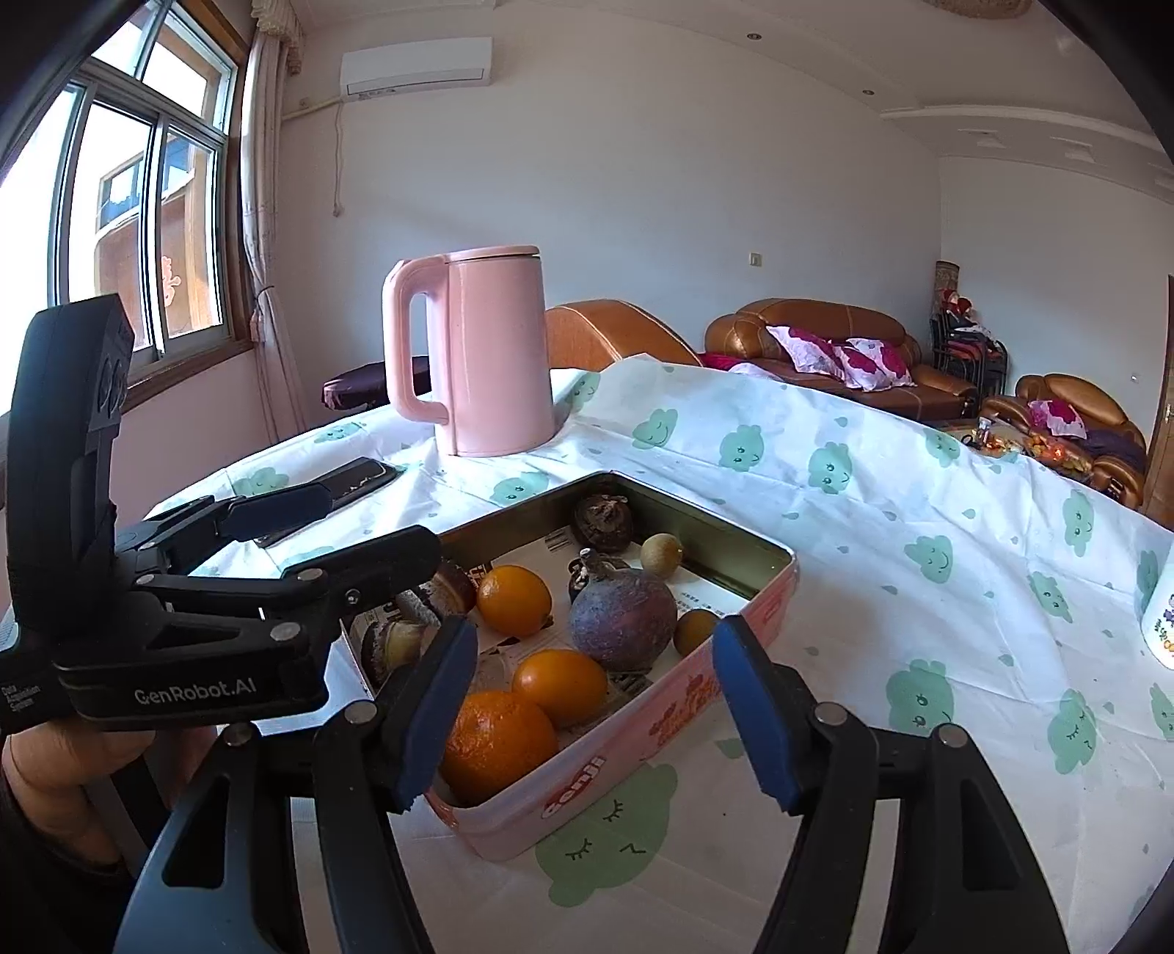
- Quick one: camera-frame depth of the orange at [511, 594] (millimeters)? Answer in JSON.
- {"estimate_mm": 217}
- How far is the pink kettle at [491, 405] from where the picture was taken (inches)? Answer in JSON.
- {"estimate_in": 17.3}
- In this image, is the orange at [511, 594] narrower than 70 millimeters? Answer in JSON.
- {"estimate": true}
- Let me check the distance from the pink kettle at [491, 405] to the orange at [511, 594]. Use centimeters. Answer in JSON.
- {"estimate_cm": 27.3}
